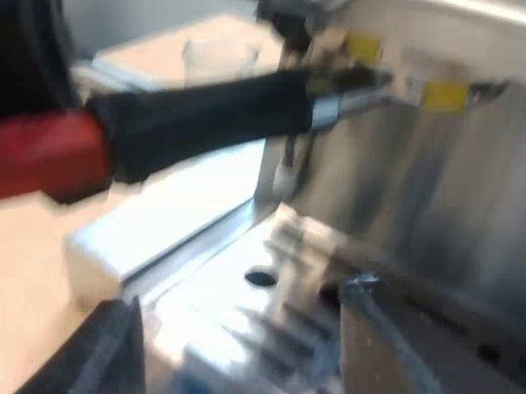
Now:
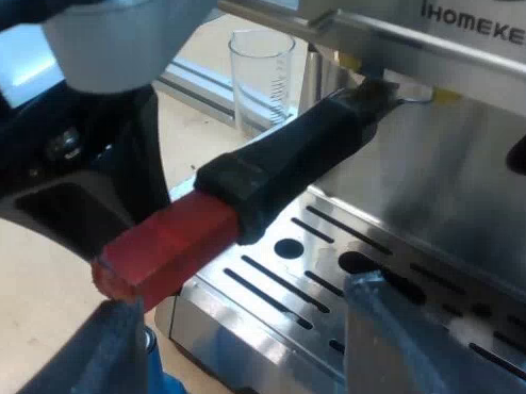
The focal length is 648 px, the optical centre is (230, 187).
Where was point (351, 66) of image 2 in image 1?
[368, 53]
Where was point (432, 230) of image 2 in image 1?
[424, 257]
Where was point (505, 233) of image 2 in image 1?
[512, 262]
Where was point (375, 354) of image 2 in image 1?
on the gripper
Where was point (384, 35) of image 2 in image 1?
[429, 7]
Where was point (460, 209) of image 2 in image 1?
[459, 233]
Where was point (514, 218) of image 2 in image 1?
[524, 245]
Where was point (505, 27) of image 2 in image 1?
out of view
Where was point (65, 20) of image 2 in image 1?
out of view
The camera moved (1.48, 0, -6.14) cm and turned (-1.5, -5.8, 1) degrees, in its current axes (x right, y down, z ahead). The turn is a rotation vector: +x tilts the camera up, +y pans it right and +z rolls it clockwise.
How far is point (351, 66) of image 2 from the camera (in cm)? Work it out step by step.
Match in image 1: (368, 53)
Lens distortion: small
Without the rotation = (368, 53) rotated by (1.5, 5.8, -1) degrees = (437, 28)
Disparity in x = 437 - 351 = 86 px
Pixels from centre = 437 - 230 = 207 px
Depth = (focal length * move right - pixels from centre * move ahead) / disparity = (648 * 1.48 - 207 * (-6.14)) / 86 = (959.04 - (-1270.98)) / 86 = 2230.02 / 86 = 25.9 cm
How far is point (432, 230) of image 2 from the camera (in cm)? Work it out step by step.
Match in image 1: (424, 257)
Lens distortion: small
Without the rotation = (424, 257) rotated by (1.5, 5.8, -1) degrees = (498, 238)
Disparity in x = 498 - 432 = 66 px
Pixels from centre = 498 - 230 = 268 px
Depth = (focal length * move right - pixels from centre * move ahead) / disparity = (648 * 1.48 - 268 * (-6.14)) / 66 = (959.04 - (-1645.52)) / 66 = 2604.56 / 66 = 39.5 cm
